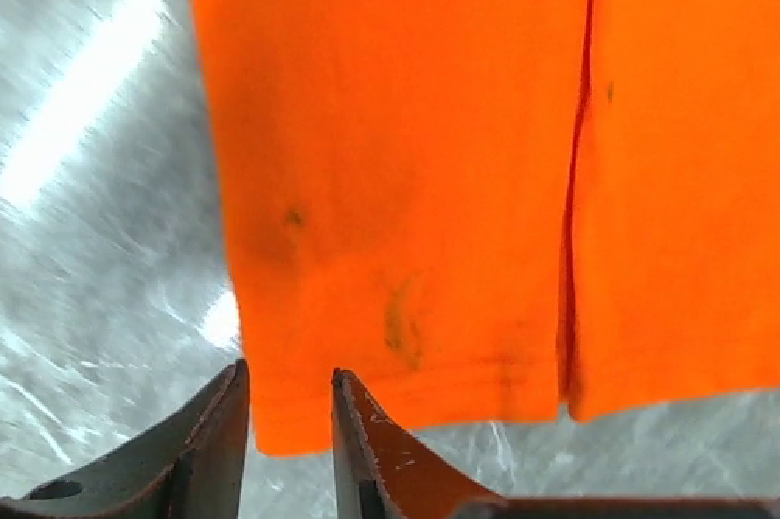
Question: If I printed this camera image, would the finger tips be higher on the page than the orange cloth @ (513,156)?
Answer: no

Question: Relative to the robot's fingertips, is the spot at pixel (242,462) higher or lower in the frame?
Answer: lower

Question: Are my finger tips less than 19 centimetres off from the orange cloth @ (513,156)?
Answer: yes

